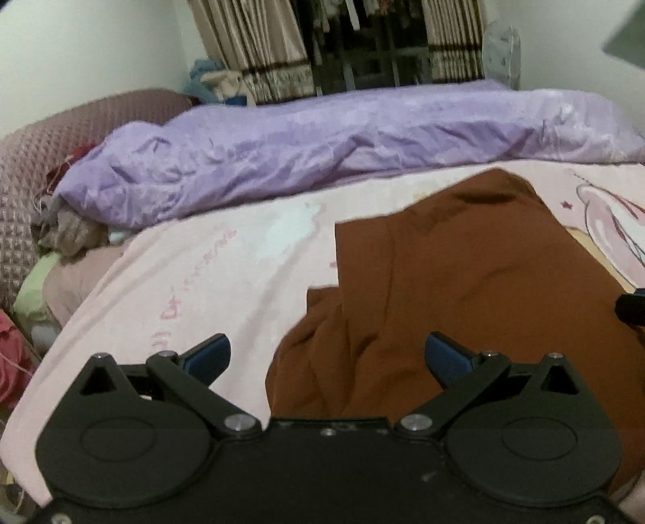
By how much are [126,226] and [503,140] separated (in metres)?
0.888

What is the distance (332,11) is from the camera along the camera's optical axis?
6.940ft

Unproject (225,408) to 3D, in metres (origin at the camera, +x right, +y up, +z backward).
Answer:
(-0.025, -0.035, -0.064)

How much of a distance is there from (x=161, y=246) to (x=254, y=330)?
0.342 m

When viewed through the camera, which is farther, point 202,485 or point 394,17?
point 394,17

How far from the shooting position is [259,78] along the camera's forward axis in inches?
75.84

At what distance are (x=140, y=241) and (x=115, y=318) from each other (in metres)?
0.250

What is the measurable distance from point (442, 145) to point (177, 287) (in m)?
0.547

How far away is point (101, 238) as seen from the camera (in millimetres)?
633

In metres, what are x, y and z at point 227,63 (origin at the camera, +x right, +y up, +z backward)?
(-0.824, 1.623, -1.950)

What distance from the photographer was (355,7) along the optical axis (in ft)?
6.834

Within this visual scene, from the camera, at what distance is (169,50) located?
1.690 m

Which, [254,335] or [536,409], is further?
[254,335]

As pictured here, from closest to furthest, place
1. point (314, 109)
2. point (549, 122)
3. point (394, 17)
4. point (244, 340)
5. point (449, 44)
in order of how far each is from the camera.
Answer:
point (244, 340), point (549, 122), point (314, 109), point (449, 44), point (394, 17)

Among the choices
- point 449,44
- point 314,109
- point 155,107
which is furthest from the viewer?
point 449,44

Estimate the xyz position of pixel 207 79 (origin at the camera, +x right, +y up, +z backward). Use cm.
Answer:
(-92.9, 140.9, -186.0)

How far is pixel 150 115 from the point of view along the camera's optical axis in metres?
1.294

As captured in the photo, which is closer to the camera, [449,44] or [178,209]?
[178,209]

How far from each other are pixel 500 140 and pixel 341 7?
268.9 cm

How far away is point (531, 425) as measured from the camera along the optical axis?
0.157ft

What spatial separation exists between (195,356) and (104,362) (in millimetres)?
38

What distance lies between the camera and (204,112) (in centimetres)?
130.9

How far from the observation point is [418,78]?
2.624m
